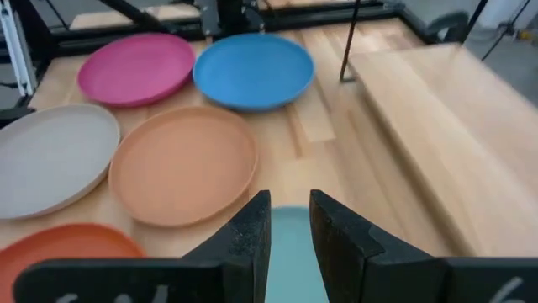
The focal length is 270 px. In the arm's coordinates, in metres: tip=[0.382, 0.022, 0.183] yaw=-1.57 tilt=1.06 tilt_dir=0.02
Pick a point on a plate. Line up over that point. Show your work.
Plate: pixel (289, 244)
Where the gripper would land: below the image
Gap right in the image ≈ 0.006 m
Gap up in the image ≈ 0.060 m
Image right, in the arm's axes = (cos(yaw), sin(yaw)) = (cos(-1.57), sin(-1.57)) = (0.001, -1.000)
Image up, in the arm's axes = (-sin(yaw), cos(yaw)) = (1.000, 0.001)
Move = gap right · image right + gap up · image up = 0.006 · (0.001, -1.000) + 0.060 · (1.000, 0.001) = (0.060, -0.006) m
Target = tip + move = (0.382, 0.022) + (0.060, -0.006) = (0.442, 0.016) m
Length of the move = √(0.060² + (-0.006)²) = 0.060 m
Lined up to begin with (within 0.02 m)? 0.060 ≥ 0.02, so no
